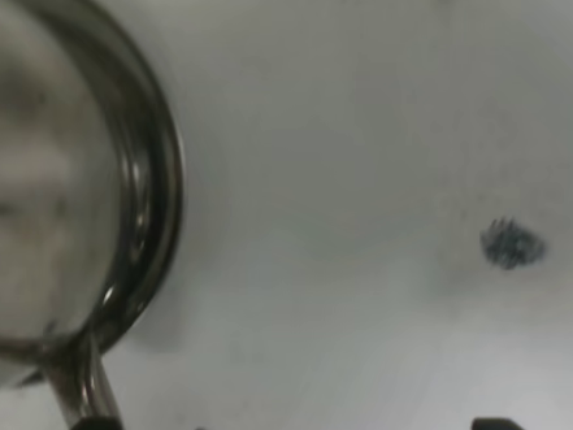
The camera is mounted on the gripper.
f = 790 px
[request] I want to know how far the surface at <89, 53> is from the camera.
[reply] Approximately 17.5 cm.
[request] How far are the surface at <460, 131> and the surface at <524, 34> from each other?
[reply] roughly 2.2 cm
[request] Estimate how far from the lens the surface at <520, 173> is.
[reply] The camera is 16.2 cm from the surface at <520, 173>.
[request] the camera and the surface at <143, 107> less than 8 cm apart? (yes/no)
[reply] No.
[request] Distance between the surface at <143, 107> and the surface at <520, 173> please
[reply] That's roughly 8.1 cm.
[request] Work out how far the surface at <524, 34> is from the camera's viewpoint.
[reply] It's about 16.0 cm away.
